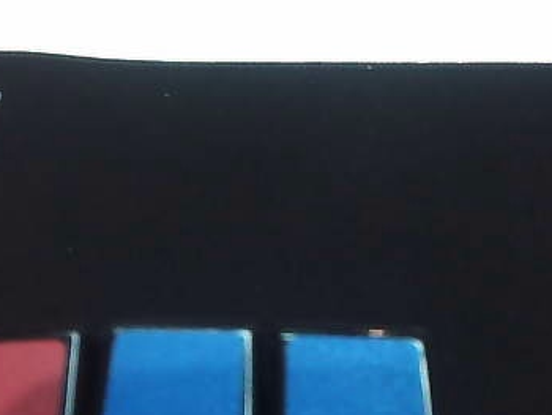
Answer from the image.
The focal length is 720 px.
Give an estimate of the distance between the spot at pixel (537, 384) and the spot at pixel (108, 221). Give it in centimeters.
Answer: 12.4 cm
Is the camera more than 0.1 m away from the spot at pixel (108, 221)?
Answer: yes
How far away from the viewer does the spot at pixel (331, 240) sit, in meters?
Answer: That's 0.193 m.
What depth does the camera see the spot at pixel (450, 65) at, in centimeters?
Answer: Its depth is about 22.3 cm.
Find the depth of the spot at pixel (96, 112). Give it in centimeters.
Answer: About 23.6 cm.
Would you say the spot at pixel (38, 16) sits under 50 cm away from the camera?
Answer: yes
